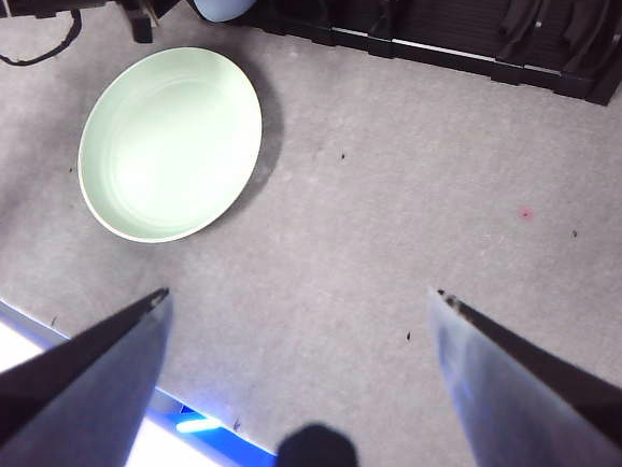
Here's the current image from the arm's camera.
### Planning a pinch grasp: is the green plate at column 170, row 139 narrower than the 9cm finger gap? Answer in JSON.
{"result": false}

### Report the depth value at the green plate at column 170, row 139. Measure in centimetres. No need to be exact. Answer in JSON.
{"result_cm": 50}

